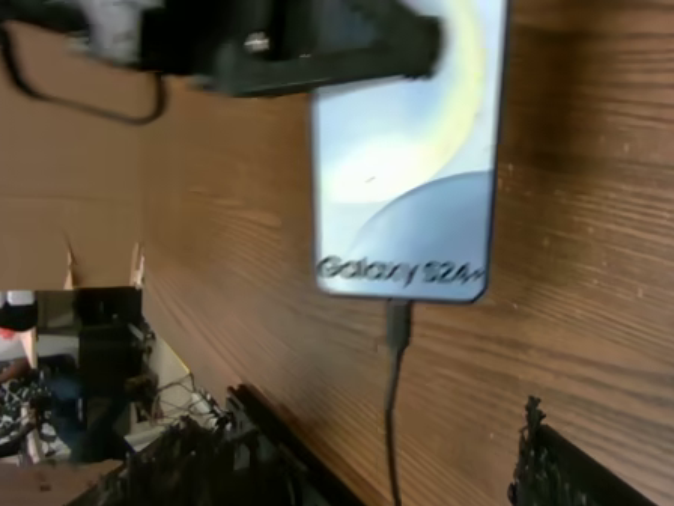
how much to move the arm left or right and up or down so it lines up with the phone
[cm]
Right 1.8 cm, up 2.1 cm
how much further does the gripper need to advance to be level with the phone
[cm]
8.3 cm
